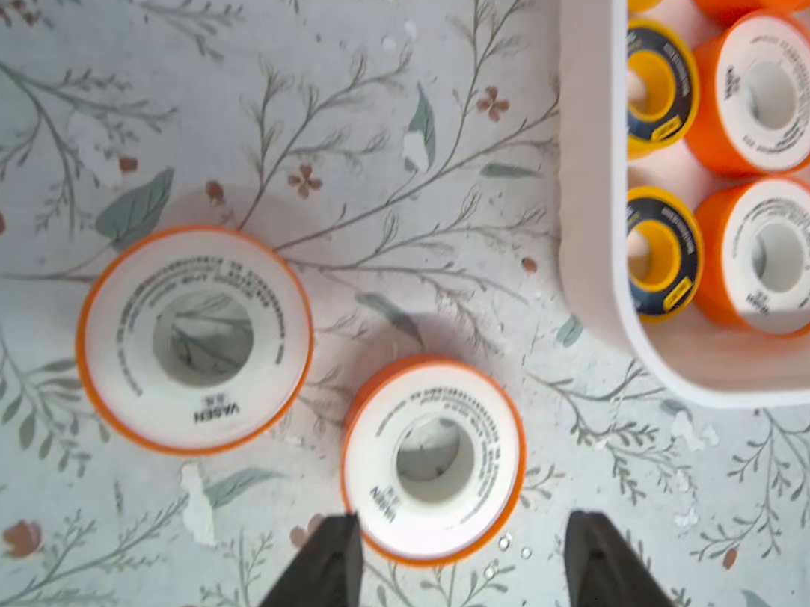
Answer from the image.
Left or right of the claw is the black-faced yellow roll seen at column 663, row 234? right
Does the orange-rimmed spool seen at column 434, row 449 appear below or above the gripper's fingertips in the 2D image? above
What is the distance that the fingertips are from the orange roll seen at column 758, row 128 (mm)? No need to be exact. approximately 216 mm
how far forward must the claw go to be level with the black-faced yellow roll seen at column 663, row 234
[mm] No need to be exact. approximately 142 mm
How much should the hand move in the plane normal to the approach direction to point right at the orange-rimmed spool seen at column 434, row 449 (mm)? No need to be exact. 18 mm left; 74 mm down
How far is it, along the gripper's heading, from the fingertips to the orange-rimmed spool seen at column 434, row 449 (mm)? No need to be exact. approximately 91 mm
